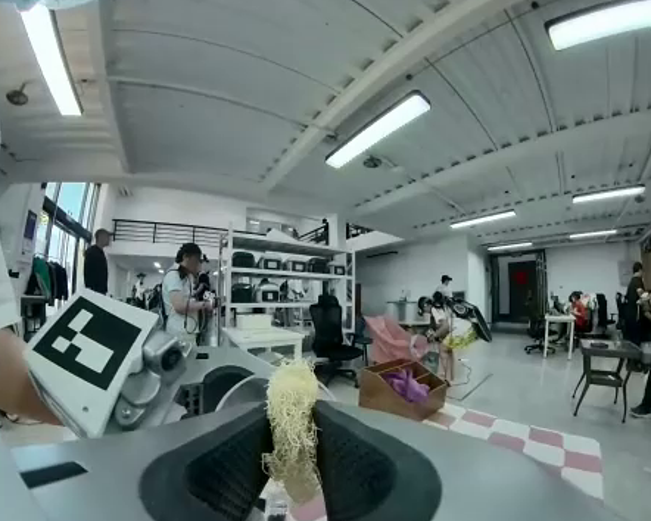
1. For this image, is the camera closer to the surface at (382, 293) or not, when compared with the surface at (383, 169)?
No
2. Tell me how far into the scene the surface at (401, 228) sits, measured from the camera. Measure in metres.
5.02
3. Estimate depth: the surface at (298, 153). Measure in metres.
2.48
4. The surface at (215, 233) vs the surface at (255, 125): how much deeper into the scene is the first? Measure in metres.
5.75
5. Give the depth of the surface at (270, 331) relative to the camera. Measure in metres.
2.04
